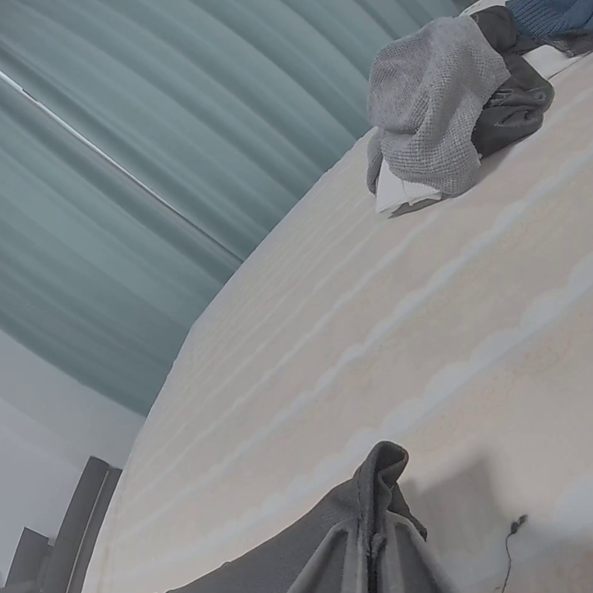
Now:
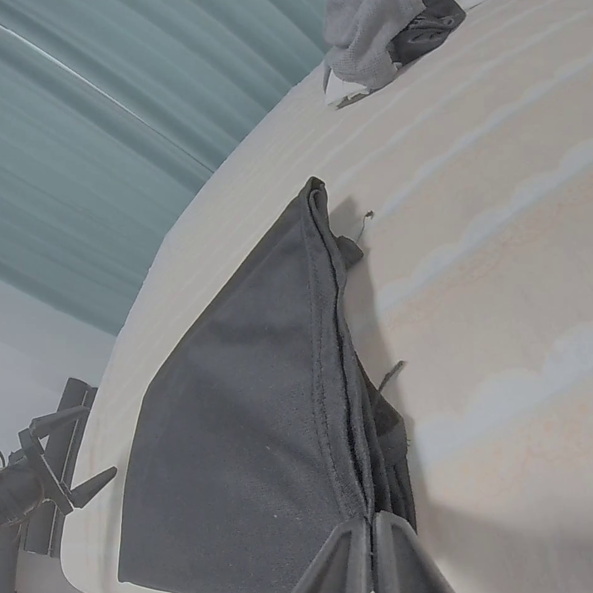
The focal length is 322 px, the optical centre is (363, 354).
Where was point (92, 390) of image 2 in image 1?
[113, 472]
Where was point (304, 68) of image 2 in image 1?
[333, 151]
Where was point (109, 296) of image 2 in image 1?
[136, 378]
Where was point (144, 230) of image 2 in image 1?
[172, 315]
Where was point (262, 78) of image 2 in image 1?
[291, 164]
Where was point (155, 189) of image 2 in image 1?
[184, 275]
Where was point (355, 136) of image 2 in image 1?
[442, 282]
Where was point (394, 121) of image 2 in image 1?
[520, 271]
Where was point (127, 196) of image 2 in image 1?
[155, 281]
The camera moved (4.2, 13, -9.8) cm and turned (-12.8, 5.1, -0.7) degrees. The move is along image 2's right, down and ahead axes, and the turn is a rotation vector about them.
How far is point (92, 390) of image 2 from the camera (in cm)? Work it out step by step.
In image 1: (113, 472)
Lens distortion: too large to triangulate
Estimated depth ~ 188.0 cm
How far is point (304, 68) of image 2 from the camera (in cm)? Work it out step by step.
In image 1: (333, 151)
Lens distortion: too large to triangulate
Estimated depth ~ 110.6 cm
